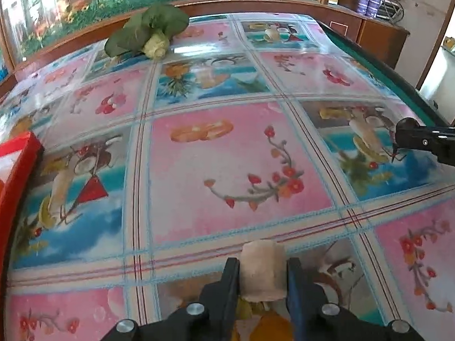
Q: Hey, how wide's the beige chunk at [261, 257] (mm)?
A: 22 mm
